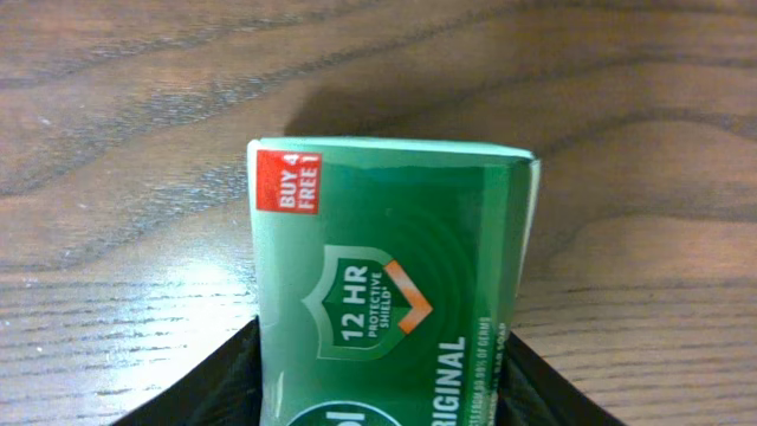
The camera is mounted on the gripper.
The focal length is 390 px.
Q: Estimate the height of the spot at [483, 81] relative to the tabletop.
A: Approximately 0.0 cm.
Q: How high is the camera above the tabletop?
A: Approximately 9.5 cm.
